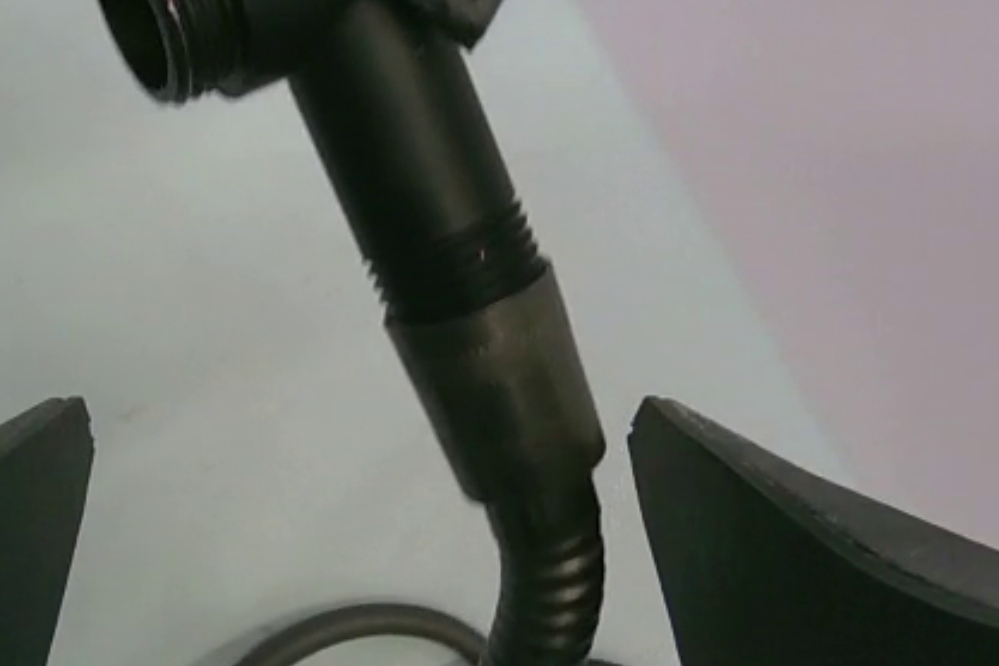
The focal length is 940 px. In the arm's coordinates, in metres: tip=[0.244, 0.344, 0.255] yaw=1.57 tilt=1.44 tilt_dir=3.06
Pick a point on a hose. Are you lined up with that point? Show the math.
Hose: pixel (542, 604)
Where the gripper would land if lowered straight down: (17, 651)
Offset right in the picture ≈ 0.008 m
Offset up in the picture ≈ -0.034 m (as if seen from straight overhead; perspective puts the point's pixel above the landing spot)
Picture right, in the arm's axes = (cos(yaw), sin(yaw)) = (cos(1.57), sin(1.57)) = (0.001, 1.000)
Picture up, in the arm's axes = (-sin(yaw), cos(yaw)) = (-1.000, 0.001)
Move = offset right × picture right + offset up × picture up = 0.008 × (0.001, 1.000) + (-0.034) × (-1.000, 0.001) = (0.034, 0.008) m
New position = tip + move = (0.244, 0.344) + (0.034, 0.008) = (0.278, 0.352) m
Distance to move = √(0.034² + 0.008²) = 0.035 m
Lined up (within 0.02 m)? 0.035 ≥ 0.02, so no
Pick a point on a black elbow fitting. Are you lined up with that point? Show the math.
Black elbow fitting: pixel (415, 161)
Where the gripper would land if lowered straight down: (17, 651)
Offset right in the picture ≈ -0.023 m (as if seen from straight overhead; perspective puts the point's pixel right of the landing spot)
Offset up in the picture ≈ 0.005 m
Picture right, in the arm's axes = (cos(yaw), sin(yaw)) = (cos(1.57), sin(1.57)) = (0.001, 1.000)
Picture up, in the arm's axes = (-sin(yaw), cos(yaw)) = (-1.000, 0.001)
Move = offset right × picture right + offset up × picture up = -0.023 × (0.001, 1.000) + 0.005 × (-1.000, 0.001) = (-0.005, -0.023) m
New position = tip + move = (0.244, 0.344) + (-0.005, -0.023) = (0.239, 0.321) m
Distance to move = √((-0.005)² + (-0.023)²) = 0.024 m
Lined up (within 0.02 m)? 0.024 ≥ 0.02, so no
